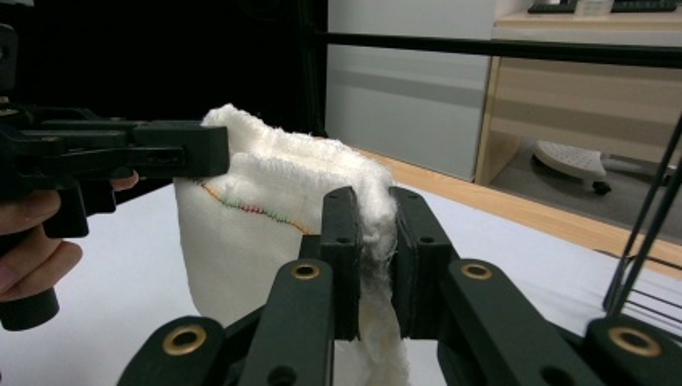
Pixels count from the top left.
Measured point to point, the spot at pixel 197,124 and the towel at 258,234 are 64 millimetres apart.
The range from the camera to the spot at pixel 78,351 is 301 millimetres.
Between the towel at 258,234 and the spot at pixel 636,84, the more distant from the lens is the spot at pixel 636,84.
Seen from the camera, the spot at pixel 423,285 lies at a depth of 76 millimetres.
